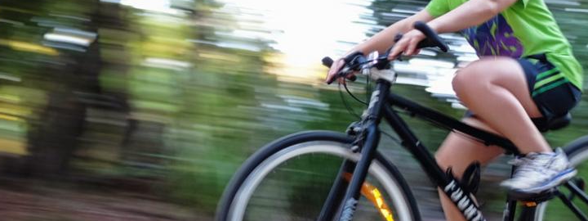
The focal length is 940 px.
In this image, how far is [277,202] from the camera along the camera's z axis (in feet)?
10.1

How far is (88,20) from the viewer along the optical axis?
206 inches

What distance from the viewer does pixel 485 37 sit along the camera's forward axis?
3451 millimetres

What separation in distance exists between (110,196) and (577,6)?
316cm

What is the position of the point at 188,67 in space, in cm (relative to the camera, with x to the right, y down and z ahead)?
(-61, -25, 558)

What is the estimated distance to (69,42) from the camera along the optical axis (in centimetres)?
524

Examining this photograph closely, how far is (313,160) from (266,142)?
2.43 metres

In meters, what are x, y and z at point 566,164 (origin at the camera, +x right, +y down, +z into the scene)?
(0.97, 0.19, 3.31)

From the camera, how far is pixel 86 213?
573cm

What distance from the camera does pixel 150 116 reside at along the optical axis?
223 inches

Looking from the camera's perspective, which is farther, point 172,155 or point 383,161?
point 172,155

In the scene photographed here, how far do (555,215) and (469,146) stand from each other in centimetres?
43

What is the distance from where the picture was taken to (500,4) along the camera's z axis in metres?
3.11

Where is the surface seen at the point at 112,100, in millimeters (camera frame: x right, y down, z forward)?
(-1081, -60, 5742)

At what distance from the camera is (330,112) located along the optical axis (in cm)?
561

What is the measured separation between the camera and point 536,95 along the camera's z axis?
10.8 ft

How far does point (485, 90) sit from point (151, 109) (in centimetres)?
286

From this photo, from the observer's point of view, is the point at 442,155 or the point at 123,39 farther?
the point at 123,39

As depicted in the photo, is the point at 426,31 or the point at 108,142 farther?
the point at 108,142

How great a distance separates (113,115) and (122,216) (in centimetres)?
61

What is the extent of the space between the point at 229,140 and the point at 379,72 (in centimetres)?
252
